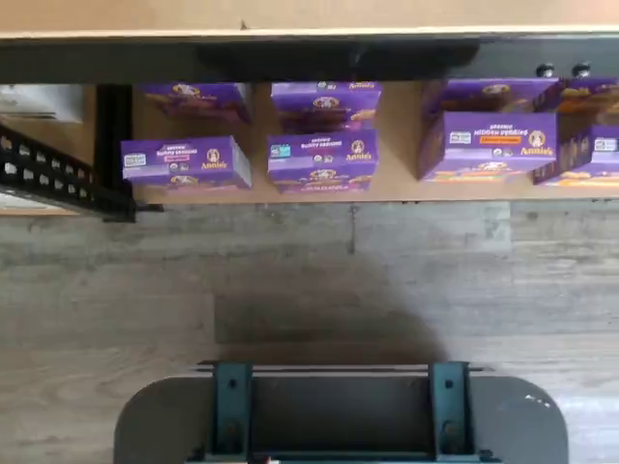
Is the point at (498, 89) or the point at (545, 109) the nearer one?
the point at (498, 89)
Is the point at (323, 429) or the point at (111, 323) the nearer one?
the point at (323, 429)
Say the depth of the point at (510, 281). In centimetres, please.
98.1 cm
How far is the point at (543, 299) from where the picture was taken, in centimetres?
97.8 cm
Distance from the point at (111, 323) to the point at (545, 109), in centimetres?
77.3 cm
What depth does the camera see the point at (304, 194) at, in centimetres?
92.9 cm
